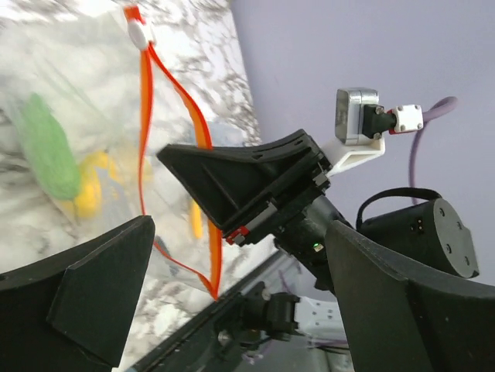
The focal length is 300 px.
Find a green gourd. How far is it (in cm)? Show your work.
Position in the image: (49, 154)
Endpoints: (28, 99), (66, 199)
Apparent span = sqrt((66 - 28)**2 + (199 - 99)**2) = 107 px
Actual span ~ 13.5 cm
Distance = focal length * actual span / apparent span = 300 * 13.5 / 107 = 37.9 cm
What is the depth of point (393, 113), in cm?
21.4
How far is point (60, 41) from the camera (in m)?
0.427
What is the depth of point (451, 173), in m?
0.680
